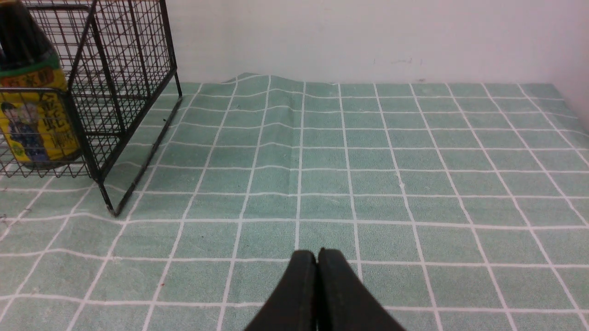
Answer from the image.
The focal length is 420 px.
how far away is the point at x=508, y=71 from the camera in this shot 55.2 cm
The point at x=516, y=242 from the point at x=497, y=288, distance? 5.5 cm
Distance of the point at x=21, y=250 from the lens? 32.8 cm
How far away does the point at x=62, y=312 sit from the point where this was shot? 28.3 cm
Which lies at the greater depth: the point at x=189, y=226 or the point at x=497, y=288? the point at x=189, y=226
What is the distance between the camera and the point at x=210, y=271? 31.2 cm
Camera-to-point at x=516, y=242 range? 33.4 cm
